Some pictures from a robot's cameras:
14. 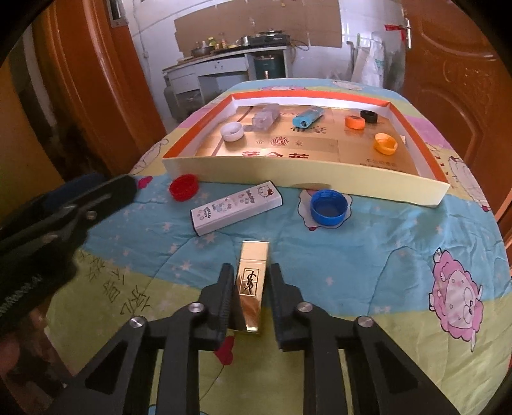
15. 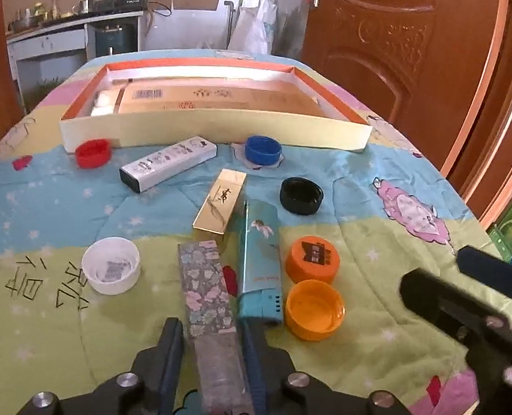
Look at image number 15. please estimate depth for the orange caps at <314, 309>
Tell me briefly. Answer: Looks like 13.0cm.
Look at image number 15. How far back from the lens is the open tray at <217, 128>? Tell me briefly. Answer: 23.6cm or so.
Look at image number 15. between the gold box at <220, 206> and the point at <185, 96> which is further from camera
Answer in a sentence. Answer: The farther one is the point at <185, 96>.
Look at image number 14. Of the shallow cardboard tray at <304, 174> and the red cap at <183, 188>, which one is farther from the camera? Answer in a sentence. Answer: The red cap is the farther one.
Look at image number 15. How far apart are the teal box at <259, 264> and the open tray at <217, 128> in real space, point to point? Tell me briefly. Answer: 14.0cm or so.
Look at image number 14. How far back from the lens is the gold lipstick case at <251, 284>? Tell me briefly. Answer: 11.1cm or so.
